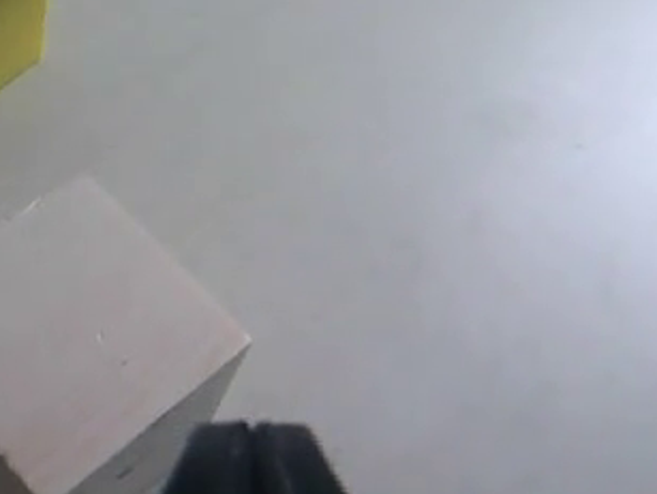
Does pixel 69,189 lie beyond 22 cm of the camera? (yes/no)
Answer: Yes.
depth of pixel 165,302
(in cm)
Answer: 31.7
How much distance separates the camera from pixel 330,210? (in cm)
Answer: 45.4
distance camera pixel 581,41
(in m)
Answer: 0.567
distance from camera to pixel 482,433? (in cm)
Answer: 41.6
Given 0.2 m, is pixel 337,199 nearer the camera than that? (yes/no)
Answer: No.
